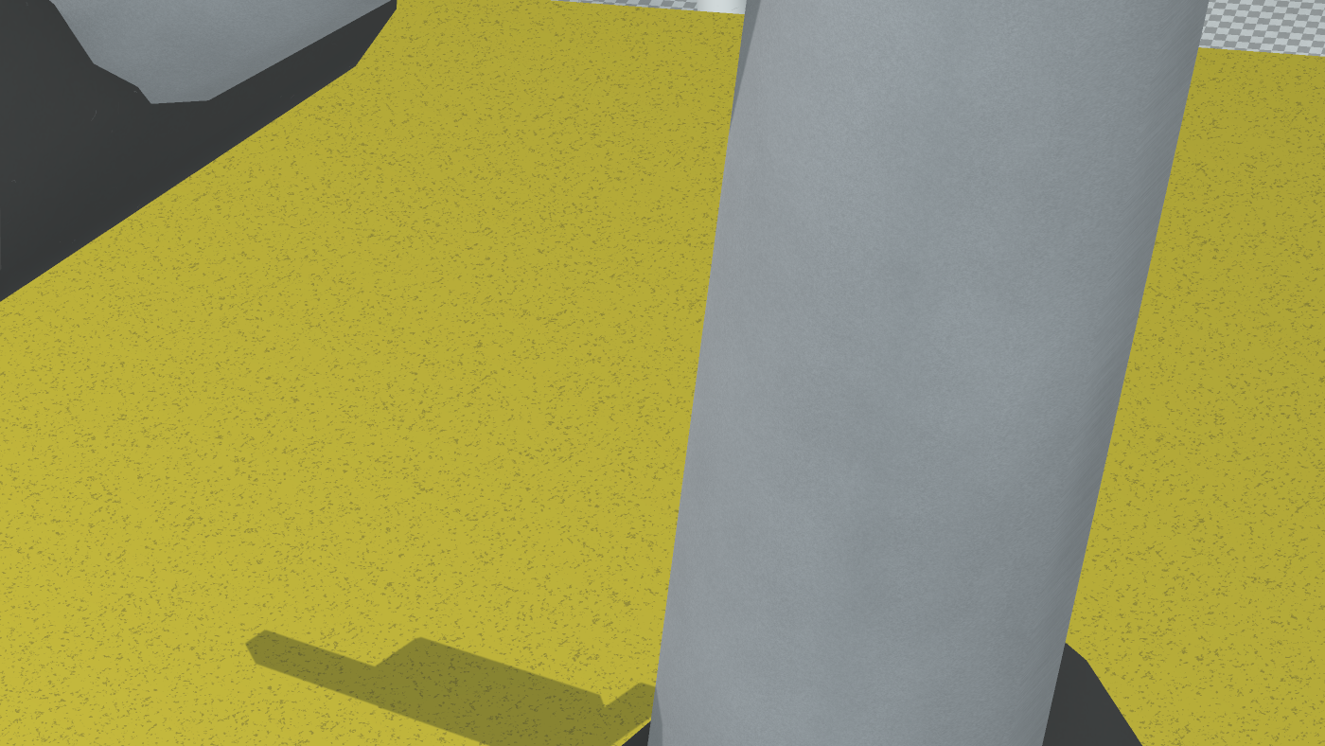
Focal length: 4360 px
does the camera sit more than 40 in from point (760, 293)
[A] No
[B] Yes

[A]

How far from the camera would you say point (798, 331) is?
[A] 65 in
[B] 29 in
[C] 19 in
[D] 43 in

[B]

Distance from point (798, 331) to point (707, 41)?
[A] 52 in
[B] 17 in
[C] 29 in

[C]

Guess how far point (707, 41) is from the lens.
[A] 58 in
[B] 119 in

[A]

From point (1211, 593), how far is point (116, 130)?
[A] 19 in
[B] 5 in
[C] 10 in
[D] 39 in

[A]

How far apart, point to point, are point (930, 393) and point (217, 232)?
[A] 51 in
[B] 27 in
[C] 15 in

[B]

